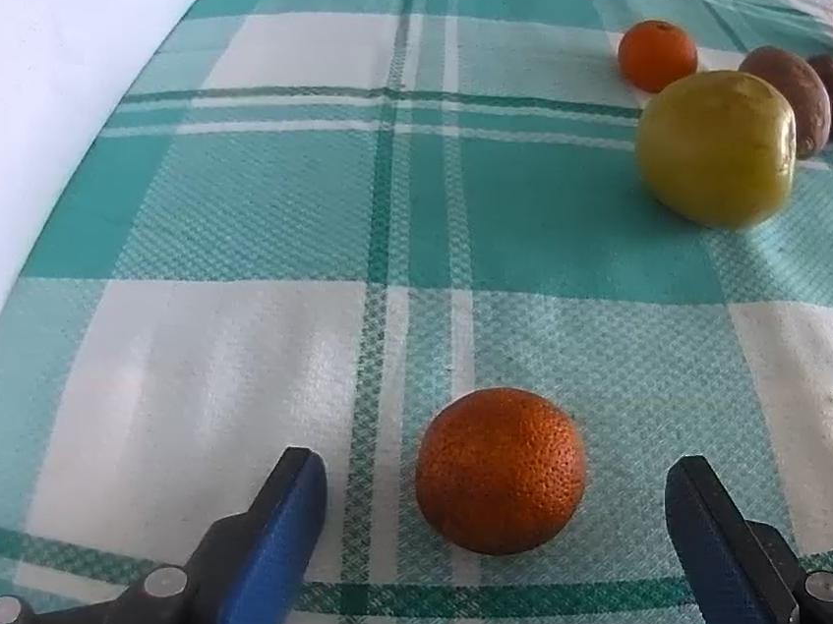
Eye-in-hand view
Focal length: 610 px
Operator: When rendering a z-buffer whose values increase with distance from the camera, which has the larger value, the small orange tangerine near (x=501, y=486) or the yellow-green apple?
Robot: the yellow-green apple
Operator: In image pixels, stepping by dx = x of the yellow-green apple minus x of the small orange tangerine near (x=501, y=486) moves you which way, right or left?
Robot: right
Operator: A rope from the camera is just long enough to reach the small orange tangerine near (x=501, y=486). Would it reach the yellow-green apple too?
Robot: no
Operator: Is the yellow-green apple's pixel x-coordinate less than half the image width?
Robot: no
